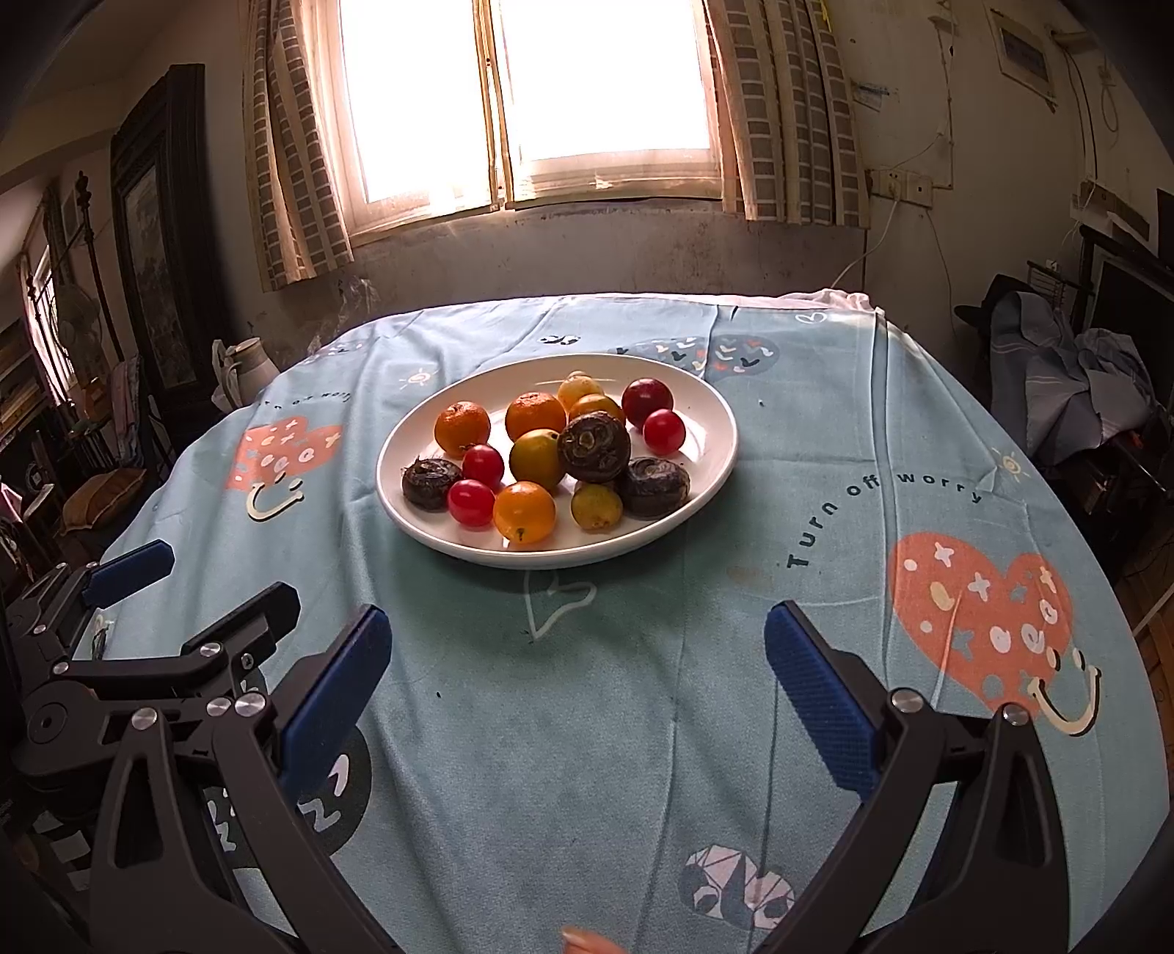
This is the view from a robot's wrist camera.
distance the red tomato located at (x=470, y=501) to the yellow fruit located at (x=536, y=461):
4.7 centimetres
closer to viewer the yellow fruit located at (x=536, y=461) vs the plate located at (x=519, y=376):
The yellow fruit
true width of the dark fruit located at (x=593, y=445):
4.3 centimetres
